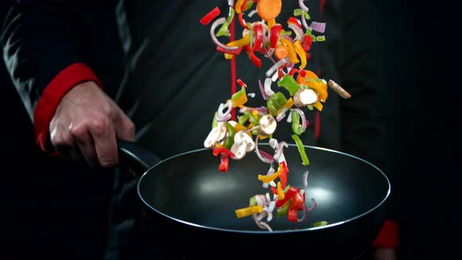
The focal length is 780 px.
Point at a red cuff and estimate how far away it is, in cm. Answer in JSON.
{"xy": [56, 96], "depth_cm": 114.9}
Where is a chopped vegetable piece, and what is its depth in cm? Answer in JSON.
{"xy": [301, 149], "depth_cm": 93.9}
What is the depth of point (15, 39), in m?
1.236
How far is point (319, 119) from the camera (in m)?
1.275
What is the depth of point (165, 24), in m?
1.210
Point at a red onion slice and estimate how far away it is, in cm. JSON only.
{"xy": [214, 37], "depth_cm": 91.3}
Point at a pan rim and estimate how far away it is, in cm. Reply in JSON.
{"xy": [270, 232], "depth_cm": 77.4}
